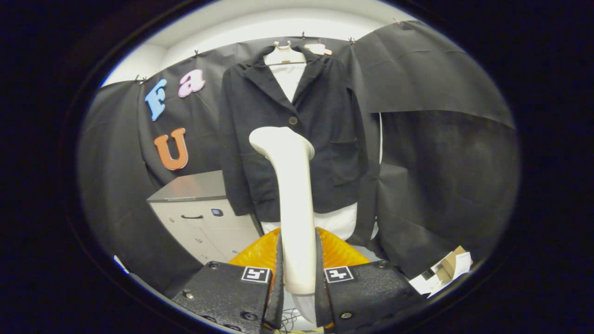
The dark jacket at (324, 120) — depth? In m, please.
Around 0.414 meters
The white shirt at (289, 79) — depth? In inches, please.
Around 14.6 inches
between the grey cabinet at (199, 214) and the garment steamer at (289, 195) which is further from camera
The grey cabinet
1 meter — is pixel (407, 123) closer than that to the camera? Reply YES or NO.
YES
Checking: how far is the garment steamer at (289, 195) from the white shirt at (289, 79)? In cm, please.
Around 41.3 centimeters
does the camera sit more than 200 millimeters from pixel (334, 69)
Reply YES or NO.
YES
